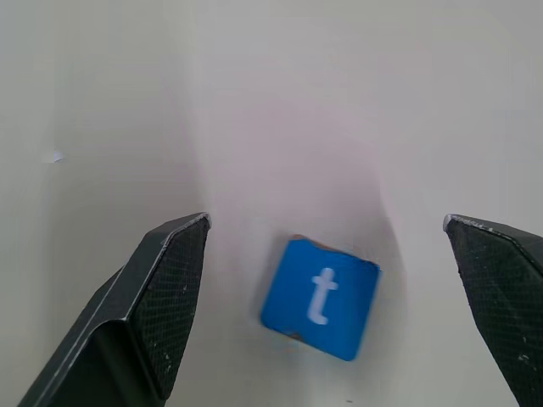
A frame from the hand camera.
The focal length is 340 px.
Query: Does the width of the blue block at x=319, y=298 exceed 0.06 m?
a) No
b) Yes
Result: a)
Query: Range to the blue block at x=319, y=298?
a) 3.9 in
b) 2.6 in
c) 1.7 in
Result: a)
